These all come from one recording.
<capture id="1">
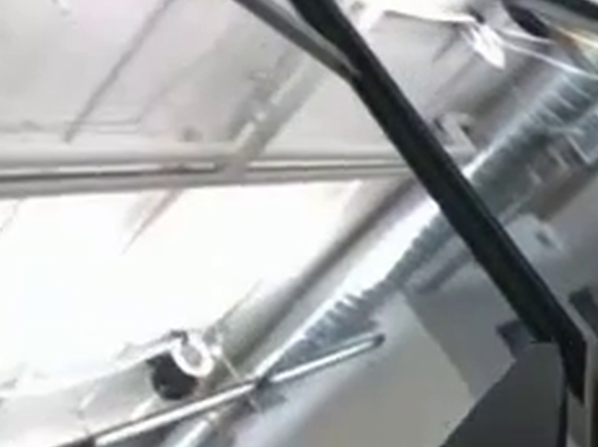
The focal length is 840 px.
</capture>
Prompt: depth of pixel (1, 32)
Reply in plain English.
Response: It's roughly 2.92 metres from the lens.

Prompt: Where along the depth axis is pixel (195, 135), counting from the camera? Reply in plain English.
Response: The camera is 3.67 metres from pixel (195, 135).

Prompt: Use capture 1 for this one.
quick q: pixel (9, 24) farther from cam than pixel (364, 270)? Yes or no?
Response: no

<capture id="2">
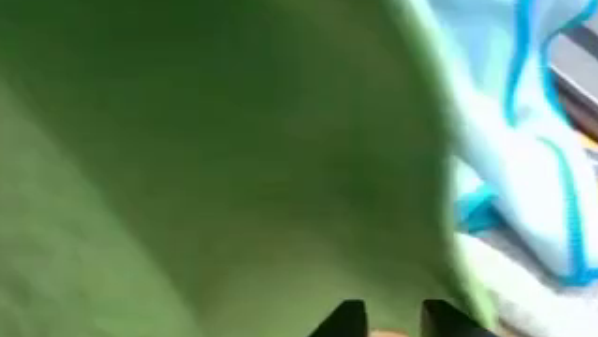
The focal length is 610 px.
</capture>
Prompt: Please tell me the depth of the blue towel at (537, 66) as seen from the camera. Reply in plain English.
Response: 0.31 metres, roughly.

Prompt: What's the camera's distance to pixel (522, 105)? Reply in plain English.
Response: Looks like 0.31 metres.

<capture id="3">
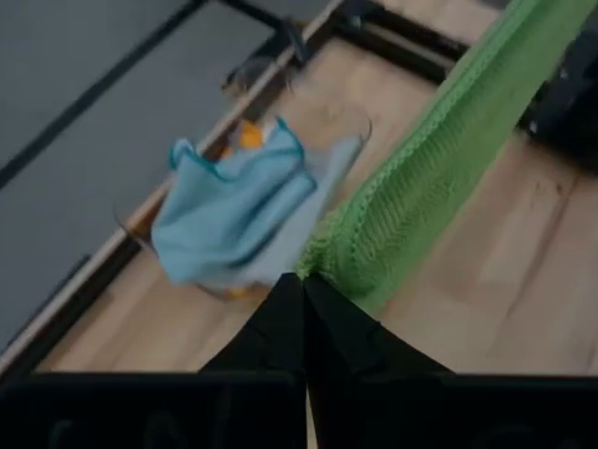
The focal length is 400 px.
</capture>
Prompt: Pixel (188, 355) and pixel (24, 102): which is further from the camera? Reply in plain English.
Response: Probably pixel (24, 102).

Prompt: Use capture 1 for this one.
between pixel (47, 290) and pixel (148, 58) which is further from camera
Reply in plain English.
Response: Farther: pixel (47, 290)

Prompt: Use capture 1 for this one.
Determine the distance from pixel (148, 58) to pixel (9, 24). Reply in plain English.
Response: Straight line: 0.53 metres.

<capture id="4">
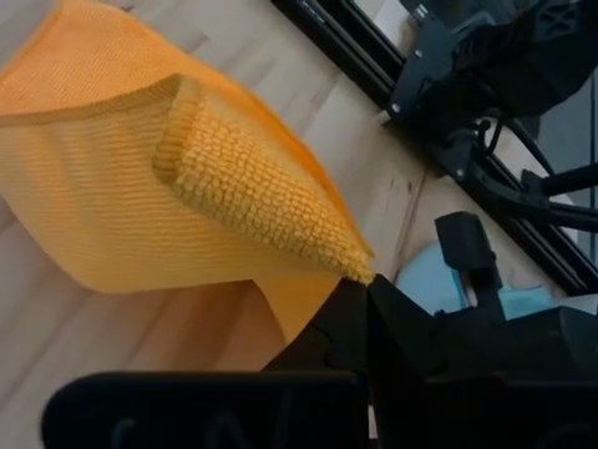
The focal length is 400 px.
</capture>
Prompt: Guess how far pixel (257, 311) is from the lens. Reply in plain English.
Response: Around 0.29 metres.

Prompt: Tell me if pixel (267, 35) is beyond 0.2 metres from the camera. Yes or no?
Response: yes

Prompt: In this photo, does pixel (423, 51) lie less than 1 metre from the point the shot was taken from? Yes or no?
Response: yes

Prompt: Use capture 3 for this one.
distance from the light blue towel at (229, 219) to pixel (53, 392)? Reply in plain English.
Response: Roughly 0.37 metres in a straight line.

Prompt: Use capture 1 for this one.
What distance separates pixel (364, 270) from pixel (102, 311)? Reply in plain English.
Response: Best guess: 1.41 metres.

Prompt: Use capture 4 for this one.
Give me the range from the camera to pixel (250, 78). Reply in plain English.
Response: About 0.36 metres from the camera.

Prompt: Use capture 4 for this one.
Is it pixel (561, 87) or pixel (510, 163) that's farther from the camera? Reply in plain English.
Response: Pixel (510, 163), by depth.

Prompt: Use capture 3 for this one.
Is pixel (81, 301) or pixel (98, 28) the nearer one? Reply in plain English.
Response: Pixel (81, 301) sits closer.

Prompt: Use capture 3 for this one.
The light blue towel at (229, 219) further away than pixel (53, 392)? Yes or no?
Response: yes

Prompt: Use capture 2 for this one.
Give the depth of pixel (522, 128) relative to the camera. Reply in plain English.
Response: Estimated at 0.31 metres.

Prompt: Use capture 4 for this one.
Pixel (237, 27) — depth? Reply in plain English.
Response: 0.36 metres from the camera.

